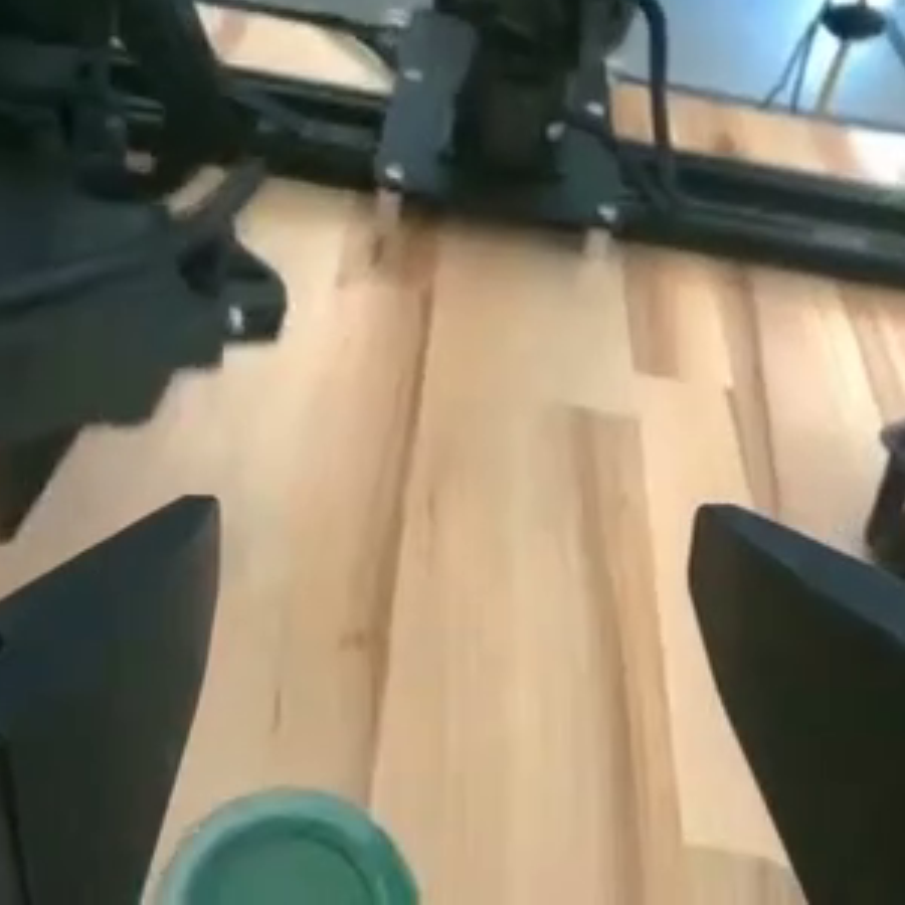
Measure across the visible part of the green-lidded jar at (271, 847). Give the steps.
Physical span ≈ 3.7 cm
Edges: (179, 847), (396, 847)
Span in the image = 396 − 179 = 217 px
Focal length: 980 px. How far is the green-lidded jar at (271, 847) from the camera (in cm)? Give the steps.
Distance from the camera = focal length × physical span ÷ span in the image = 980 × 3.7 ÷ 217 = 16.7 cm
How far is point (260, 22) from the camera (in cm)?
63.2
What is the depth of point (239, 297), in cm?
29.0
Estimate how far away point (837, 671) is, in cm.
7.8
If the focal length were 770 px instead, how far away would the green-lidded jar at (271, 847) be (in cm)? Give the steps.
Distance from the camera = focal length × physical span ÷ span in the image = 770 × 3.7 ÷ 217 = 13.1 cm
